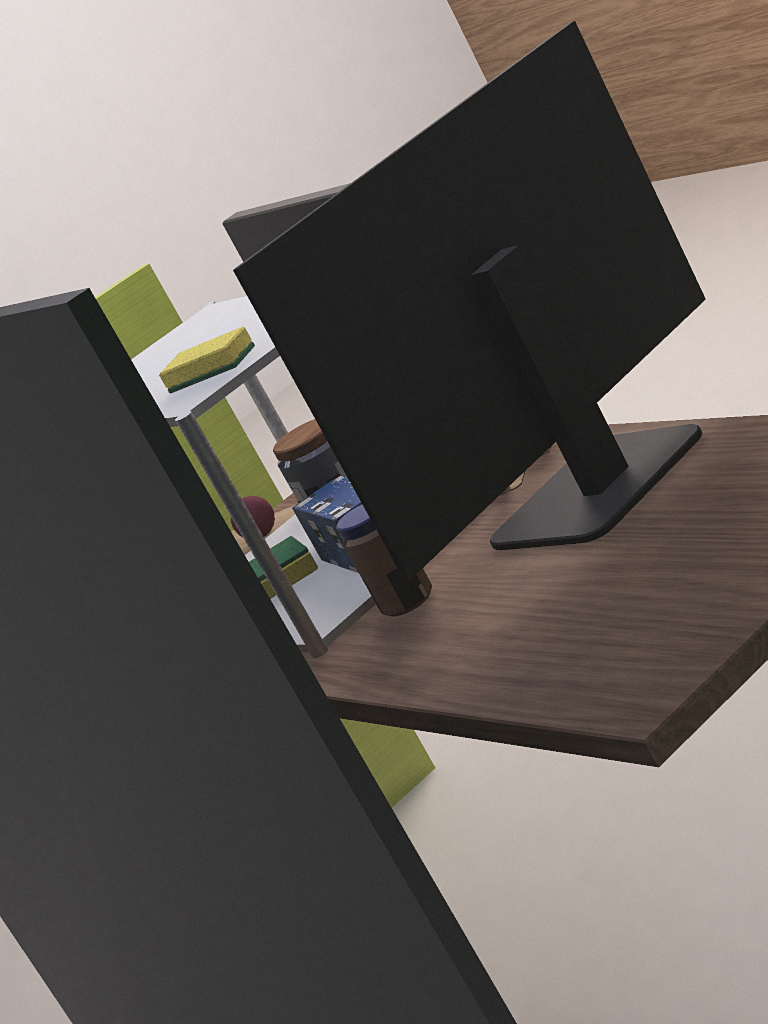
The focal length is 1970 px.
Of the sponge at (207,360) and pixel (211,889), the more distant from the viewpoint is the sponge at (207,360).
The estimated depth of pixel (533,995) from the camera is 249 centimeters.
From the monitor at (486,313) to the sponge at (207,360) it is 30 centimeters.
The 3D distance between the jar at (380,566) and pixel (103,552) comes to 59 centimeters.
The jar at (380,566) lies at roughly 205 centimeters from the camera.
